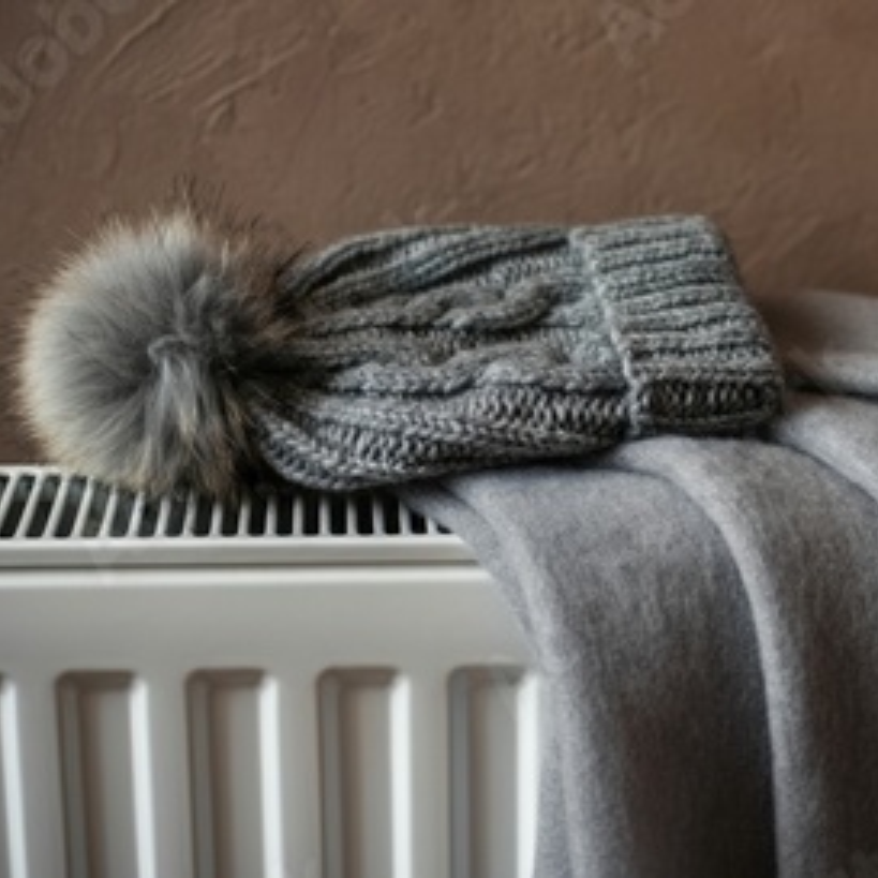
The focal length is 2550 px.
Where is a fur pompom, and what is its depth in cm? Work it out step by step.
Location: (152, 355)
Edge pixels: (107, 480), (204, 217)
Size in pixels = √((204 − 107)² + (480 − 217)²) = 280 px
Real size ≈ 11.9 cm
Distance = focal length × real size ÷ size in pixels = 2550 × 11.9 ÷ 280 = 108.4 cm
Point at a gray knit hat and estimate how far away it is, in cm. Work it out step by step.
Location: (387, 352)
Edge pixels: (20, 371), (760, 332)
Size in pixels = √((760 − 20)² + (371 − 332)²) = 741 px
Real size ≈ 31.6 cm
Distance = focal length × real size ÷ size in pixels = 2550 × 31.6 ÷ 741 = 108.7 cm
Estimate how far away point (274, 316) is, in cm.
110.0
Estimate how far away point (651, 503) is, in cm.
105.2
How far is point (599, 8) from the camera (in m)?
1.304
